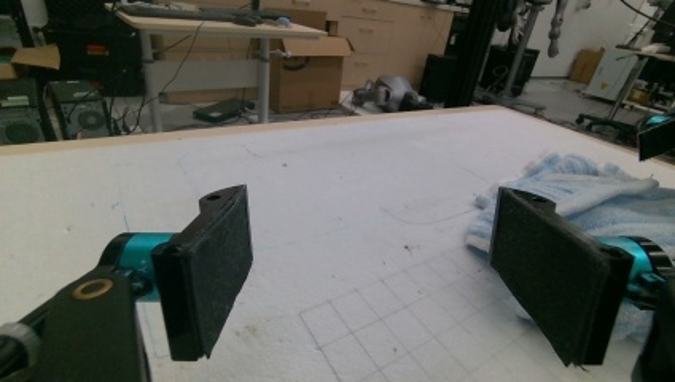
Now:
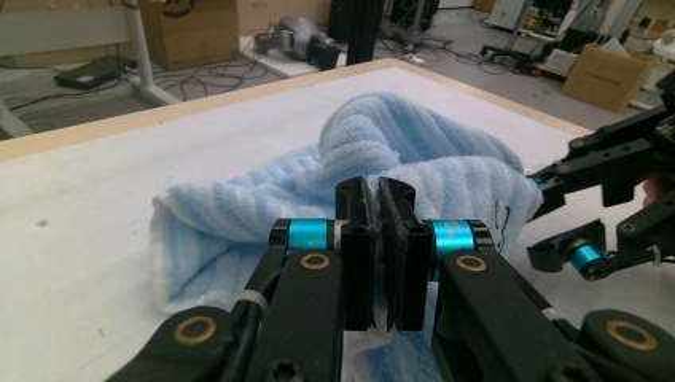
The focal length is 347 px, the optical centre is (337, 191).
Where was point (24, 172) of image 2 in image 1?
[263, 140]
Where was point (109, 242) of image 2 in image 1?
[327, 181]
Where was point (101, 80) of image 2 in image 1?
[226, 116]
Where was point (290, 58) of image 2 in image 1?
[383, 111]
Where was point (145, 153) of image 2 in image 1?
[331, 140]
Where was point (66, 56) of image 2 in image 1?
[203, 96]
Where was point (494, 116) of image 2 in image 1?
[602, 152]
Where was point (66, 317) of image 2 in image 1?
[317, 210]
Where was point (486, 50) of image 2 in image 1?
[583, 118]
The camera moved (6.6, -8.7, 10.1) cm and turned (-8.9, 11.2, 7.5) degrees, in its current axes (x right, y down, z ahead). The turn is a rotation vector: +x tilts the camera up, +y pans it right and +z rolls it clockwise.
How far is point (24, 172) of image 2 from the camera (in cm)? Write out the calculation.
Same point in image 1: (263, 140)
Lens distortion: small
Corrected for the turn = (263, 140) rotated by (8.9, -11.2, -7.5) degrees = (173, 94)
Parallax in x = 173 - 24 = 149 px
Pixels from centre = 173 - 337 = -164 px
Depth = (focal length * move right - pixels from centre * move ahead) / parallax = (347 * 6.6 - (-164) * 10.1) / 149 = (2290.2 - (-1656.4)) / 149 = 3946.6 / 149 = 26.5 cm
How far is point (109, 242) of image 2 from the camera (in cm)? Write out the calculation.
Same point in image 1: (327, 181)
Lens distortion: small
Corrected for the turn = (327, 181) rotated by (8.9, -11.2, -7.5) degrees = (252, 131)
Parallax in x = 252 - 109 = 143 px
Pixels from centre = 252 - 337 = -85 px
Depth = (focal length * move right - pixels from centre * move ahead) / parallax = (347 * 6.6 - (-85) * 10.1) / 143 = (2290.2 - (-858.5)) / 143 = 3148.7 / 143 = 22.0 cm
